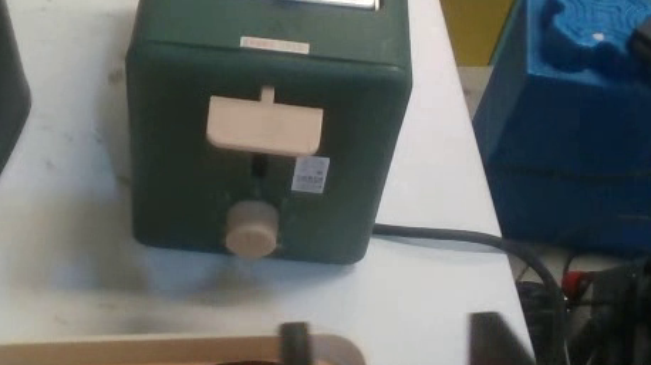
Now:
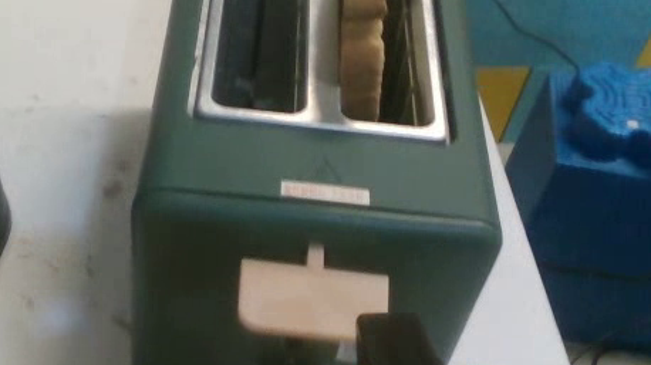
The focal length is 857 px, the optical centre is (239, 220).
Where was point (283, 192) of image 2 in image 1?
[242, 44]
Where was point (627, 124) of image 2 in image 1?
[593, 37]
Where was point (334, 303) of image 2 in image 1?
[280, 128]
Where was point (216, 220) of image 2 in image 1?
[191, 66]
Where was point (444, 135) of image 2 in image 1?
[373, 4]
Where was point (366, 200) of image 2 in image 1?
[306, 51]
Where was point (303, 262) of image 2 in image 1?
[258, 98]
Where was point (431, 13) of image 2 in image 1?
out of view
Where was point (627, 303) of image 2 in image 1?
[596, 208]
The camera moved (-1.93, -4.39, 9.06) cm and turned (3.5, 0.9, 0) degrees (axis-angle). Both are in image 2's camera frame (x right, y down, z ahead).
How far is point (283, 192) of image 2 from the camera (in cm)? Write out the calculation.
Same point in image 1: (242, 44)
Lens distortion: small
Without the rotation = (242, 44) rotated by (-3.5, -0.9, 0) degrees = (229, 98)
Parallax in y = 98 - 192 = -94 px
Pixels from centre = 98 - 220 = -122 px
Depth = (focal length * move down - pixels from centre * move ahead) / parallax = (857 * (-4.39) - (-122) * 9.06) / (-94) = (-3762.23 - (-1105.32)) / (-94) = -2656.91 / (-94) = 28.3 cm
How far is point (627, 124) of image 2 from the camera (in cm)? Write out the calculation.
Same point in image 1: (593, 37)
Lens distortion: small
Without the rotation = (593, 37) rotated by (-3.5, -0.9, 0) degrees = (574, 92)
Parallax in x = 574 - 627 = -53 px
Pixels from centre = 574 - 239 = 335 px
Depth = (focal length * move right - pixels from centre * move ahead) / parallax = (857 * (-1.93) - 335 * 9.06) / (-53) = (-1654.01 - 3035.1) / (-53) = -4689.11 / (-53) = 88.5 cm
